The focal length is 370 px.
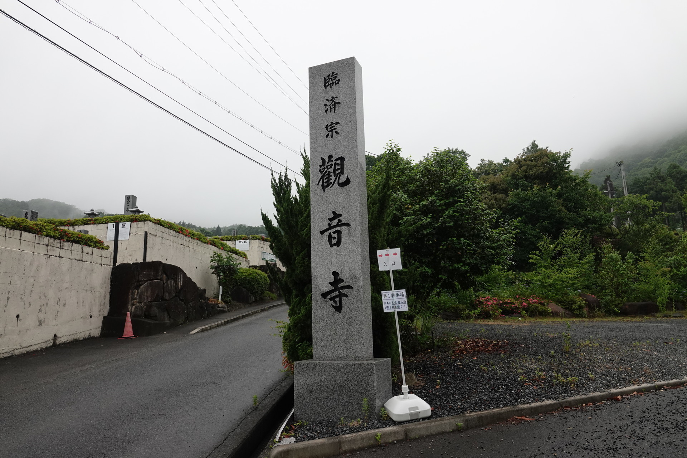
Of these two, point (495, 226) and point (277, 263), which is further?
point (277, 263)

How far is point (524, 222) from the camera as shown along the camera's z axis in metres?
26.5

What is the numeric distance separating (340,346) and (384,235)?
7.00ft

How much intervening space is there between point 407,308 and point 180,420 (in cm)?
341

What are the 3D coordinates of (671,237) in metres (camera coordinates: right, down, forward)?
(20.63, 0.53, 23.56)

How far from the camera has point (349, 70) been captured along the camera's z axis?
5.95m

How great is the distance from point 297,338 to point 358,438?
2337 millimetres

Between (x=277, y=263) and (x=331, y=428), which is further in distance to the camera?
(x=277, y=263)

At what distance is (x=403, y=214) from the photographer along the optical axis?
857cm

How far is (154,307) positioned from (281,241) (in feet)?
28.0

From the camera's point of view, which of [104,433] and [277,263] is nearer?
[104,433]

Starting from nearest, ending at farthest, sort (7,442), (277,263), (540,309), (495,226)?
1. (7,442)
2. (540,309)
3. (495,226)
4. (277,263)

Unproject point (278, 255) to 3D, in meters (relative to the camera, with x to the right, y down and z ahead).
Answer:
(-1.19, 0.49, 6.88)

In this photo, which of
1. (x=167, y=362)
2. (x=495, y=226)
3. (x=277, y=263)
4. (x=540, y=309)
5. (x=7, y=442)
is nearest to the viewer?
(x=7, y=442)

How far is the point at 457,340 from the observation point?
9.01 meters

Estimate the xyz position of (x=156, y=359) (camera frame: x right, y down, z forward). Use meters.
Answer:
(-4.35, 3.03, 8.70)

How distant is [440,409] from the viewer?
493 centimetres

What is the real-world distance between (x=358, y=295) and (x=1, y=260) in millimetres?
8606

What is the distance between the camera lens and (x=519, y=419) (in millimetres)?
4684

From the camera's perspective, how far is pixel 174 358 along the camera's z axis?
8.77m

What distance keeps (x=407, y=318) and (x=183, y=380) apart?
14.4 ft

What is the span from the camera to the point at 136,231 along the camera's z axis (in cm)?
1506

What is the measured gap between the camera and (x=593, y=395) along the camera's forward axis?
5152mm
